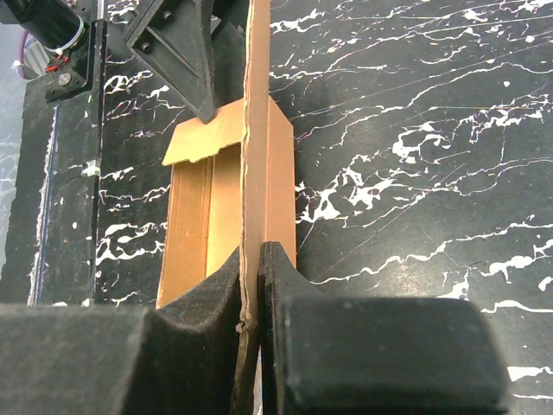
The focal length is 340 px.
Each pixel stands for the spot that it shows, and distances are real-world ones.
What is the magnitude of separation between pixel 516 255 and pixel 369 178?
121mm

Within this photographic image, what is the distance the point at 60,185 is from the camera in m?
0.40

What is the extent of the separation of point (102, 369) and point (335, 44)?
1.224ft

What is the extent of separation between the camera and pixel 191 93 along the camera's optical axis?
0.888 ft

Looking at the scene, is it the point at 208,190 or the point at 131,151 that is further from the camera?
the point at 131,151

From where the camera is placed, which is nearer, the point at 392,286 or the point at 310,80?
the point at 392,286

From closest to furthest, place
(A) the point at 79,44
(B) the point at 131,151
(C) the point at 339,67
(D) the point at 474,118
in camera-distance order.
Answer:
(D) the point at 474,118 < (C) the point at 339,67 < (B) the point at 131,151 < (A) the point at 79,44

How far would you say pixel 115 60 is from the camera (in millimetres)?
443

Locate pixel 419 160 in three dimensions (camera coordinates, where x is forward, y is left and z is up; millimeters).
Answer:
(285, -120, 42)

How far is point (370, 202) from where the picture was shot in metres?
0.28

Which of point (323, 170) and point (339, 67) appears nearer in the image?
point (323, 170)

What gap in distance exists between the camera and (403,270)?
260 millimetres

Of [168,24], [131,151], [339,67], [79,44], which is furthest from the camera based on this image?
[79,44]

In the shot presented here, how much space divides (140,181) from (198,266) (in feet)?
0.44

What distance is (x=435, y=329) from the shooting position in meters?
0.04

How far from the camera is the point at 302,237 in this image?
0.29m

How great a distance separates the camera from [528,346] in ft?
0.73

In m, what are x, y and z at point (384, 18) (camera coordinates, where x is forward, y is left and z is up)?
(0.341, -0.109, 0.195)

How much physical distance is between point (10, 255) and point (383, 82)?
17.40 inches

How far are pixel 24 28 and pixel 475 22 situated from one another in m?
0.52

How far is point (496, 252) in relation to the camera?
0.25 meters

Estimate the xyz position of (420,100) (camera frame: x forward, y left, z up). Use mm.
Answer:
(301, -128, 98)

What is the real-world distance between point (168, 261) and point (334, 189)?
0.15 metres
